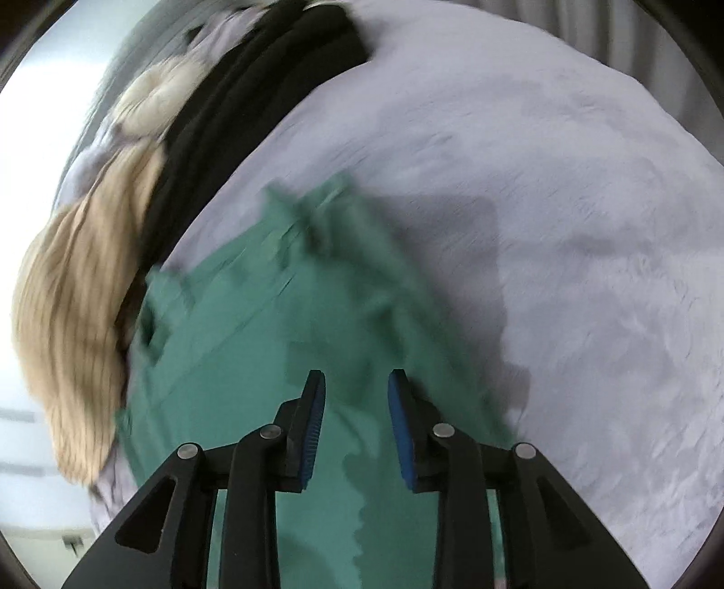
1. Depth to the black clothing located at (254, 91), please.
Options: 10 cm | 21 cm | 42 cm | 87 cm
21 cm
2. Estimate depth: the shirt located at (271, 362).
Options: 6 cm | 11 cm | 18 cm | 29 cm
18 cm
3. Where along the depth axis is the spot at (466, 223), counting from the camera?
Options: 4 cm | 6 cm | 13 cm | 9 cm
13 cm
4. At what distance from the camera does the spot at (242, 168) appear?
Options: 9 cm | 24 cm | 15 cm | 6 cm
24 cm
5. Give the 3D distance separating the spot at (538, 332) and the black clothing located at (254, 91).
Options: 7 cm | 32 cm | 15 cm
32 cm
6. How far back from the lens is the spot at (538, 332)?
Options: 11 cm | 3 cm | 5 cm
11 cm
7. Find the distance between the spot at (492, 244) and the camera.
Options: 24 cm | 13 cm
13 cm
